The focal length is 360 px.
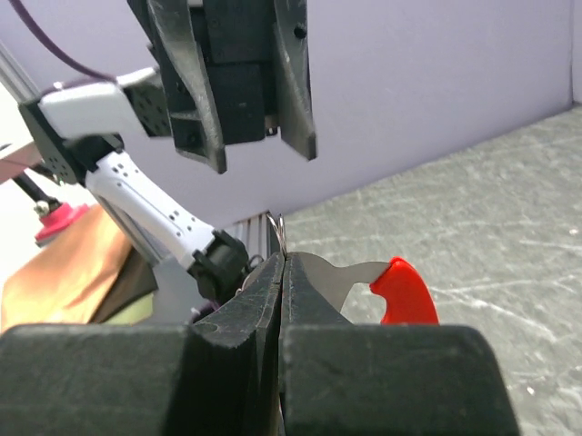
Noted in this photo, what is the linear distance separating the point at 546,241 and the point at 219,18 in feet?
1.722

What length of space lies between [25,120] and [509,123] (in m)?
0.897

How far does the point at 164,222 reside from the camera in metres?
0.515

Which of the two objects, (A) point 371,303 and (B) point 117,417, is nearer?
(B) point 117,417

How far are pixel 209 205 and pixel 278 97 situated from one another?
2.138 feet

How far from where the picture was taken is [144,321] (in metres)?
0.702

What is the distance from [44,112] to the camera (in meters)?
0.431

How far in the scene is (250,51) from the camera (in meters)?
0.221

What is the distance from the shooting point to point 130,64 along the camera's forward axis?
0.664 meters

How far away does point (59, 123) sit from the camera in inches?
17.17

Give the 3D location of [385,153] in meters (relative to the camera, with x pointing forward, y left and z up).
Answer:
(0.813, -0.199, 0.142)

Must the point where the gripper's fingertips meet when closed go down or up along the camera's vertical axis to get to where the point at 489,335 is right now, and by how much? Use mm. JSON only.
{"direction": "down", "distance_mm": 126}

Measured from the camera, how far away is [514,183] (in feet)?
2.081

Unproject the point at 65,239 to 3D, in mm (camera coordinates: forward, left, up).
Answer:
(946, 619, -62)

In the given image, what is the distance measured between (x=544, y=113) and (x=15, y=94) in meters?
1.082

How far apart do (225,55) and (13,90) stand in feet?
2.136

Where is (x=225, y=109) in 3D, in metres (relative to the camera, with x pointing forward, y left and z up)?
(0.230, 0.047, 0.069)

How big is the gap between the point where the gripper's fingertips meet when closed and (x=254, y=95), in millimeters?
128

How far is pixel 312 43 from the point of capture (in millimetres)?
679

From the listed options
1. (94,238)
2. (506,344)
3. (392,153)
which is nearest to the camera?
(506,344)

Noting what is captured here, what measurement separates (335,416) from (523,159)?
30.99 inches

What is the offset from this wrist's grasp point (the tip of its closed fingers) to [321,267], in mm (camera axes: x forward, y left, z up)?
(13, -16, -5)

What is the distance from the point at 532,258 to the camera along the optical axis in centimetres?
49.4

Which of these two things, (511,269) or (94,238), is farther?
(94,238)

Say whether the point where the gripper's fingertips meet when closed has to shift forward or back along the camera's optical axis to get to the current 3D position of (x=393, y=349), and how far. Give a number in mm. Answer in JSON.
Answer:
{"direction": "back", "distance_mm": 117}

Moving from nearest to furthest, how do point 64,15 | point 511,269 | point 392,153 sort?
point 511,269, point 64,15, point 392,153

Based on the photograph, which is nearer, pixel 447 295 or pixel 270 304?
pixel 270 304
